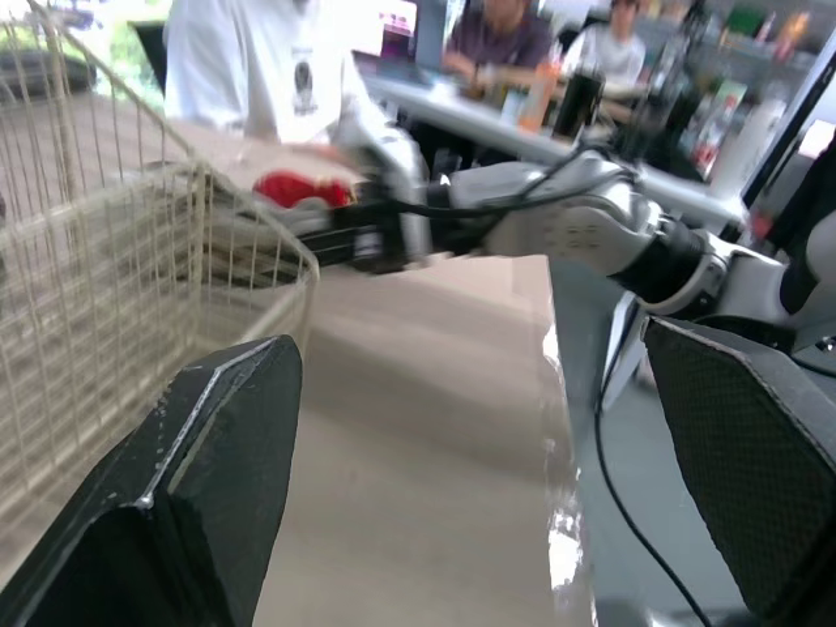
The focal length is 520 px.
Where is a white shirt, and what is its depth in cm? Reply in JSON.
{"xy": [259, 68], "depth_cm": 92.5}
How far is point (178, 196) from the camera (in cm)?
25.9
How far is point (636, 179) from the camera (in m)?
0.350
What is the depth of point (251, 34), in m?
0.895
